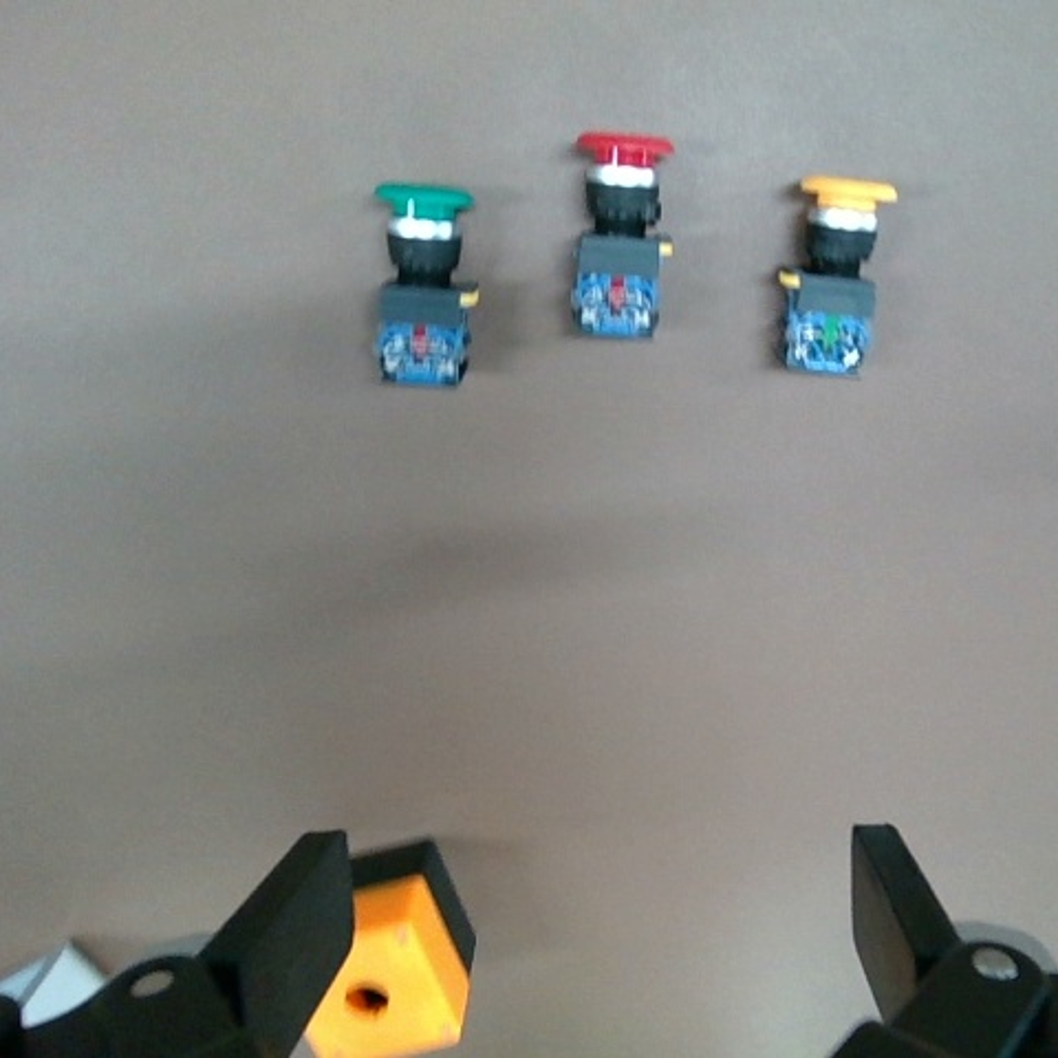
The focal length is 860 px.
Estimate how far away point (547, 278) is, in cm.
36.5
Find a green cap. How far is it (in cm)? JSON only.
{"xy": [415, 199], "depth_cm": 32.6}
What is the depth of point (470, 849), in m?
0.461
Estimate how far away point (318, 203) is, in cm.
35.0
